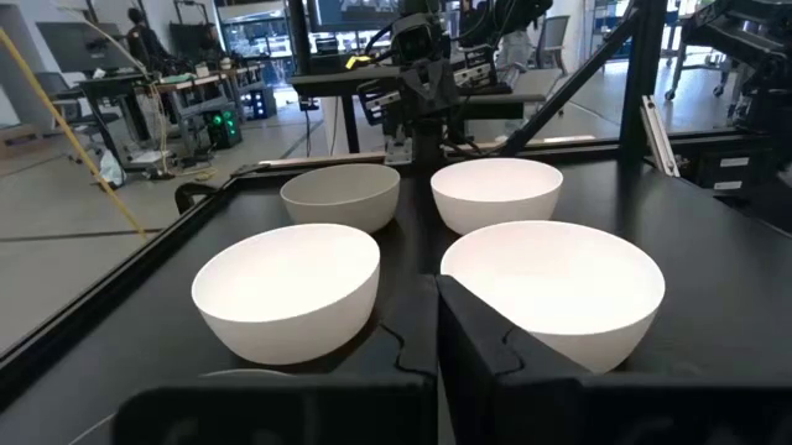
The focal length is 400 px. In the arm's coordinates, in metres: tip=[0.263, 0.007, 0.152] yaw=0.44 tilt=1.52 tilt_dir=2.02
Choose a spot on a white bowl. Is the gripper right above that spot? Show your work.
White bowl: pixel (567, 279)
Where the gripper would land: below the image
Gap right in the image: about 0.132 m
Gap up in the image: about 0.231 m
Image right, in the arm's axes = (cos(yaw), sin(yaw)) = (cos(0.44), sin(0.44)) = (0.905, 0.426)
Image up, in the arm's axes = (-sin(yaw), cos(yaw)) = (-0.426, 0.905)
Move = gap right * image right + gap up * image up = 0.132 * (0.905, 0.426) + 0.231 * (-0.426, 0.905) = (0.021, 0.265) m
New position = tip + move = (0.263, 0.007) + (0.021, 0.265) = (0.284, 0.272) m
Length of the move = sqrt(0.021^2 + 0.265^2) = 0.266 m
Lined up (within 0.02 m)? 0.266 >= 0.02, so no
